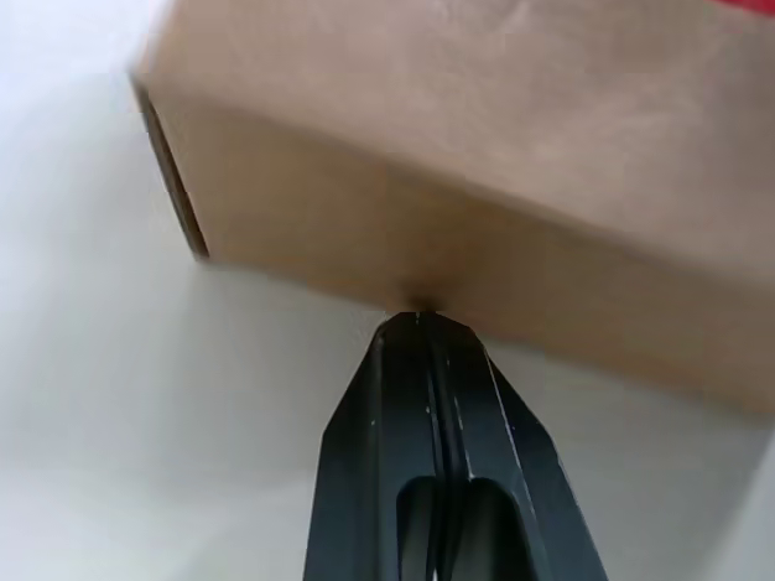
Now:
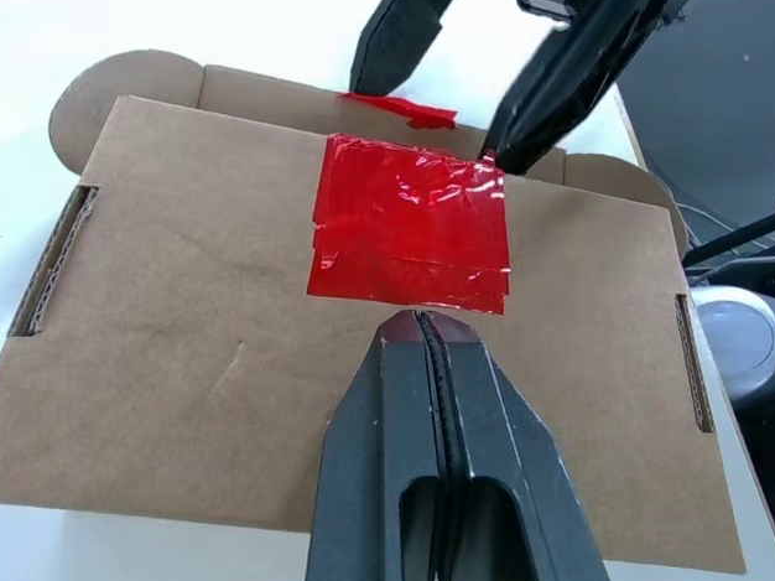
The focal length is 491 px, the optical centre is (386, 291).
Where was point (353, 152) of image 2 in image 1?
out of view
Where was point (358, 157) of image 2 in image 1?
out of view
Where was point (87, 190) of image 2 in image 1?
moved
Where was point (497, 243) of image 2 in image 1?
out of view
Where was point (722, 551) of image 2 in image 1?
out of view
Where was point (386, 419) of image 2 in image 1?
on the gripper
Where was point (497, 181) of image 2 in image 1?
out of view
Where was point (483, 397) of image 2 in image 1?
on the gripper
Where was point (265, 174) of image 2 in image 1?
out of view
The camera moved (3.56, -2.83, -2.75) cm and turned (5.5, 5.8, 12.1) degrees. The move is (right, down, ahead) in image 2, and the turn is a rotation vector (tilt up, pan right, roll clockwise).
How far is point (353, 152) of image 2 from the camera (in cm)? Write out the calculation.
Same point in image 1: out of view, so can't triangulate
Depth ≈ 12.5 cm
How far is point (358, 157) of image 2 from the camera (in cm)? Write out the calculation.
Same point in image 1: out of view, so can't triangulate
Depth ≈ 12.4 cm
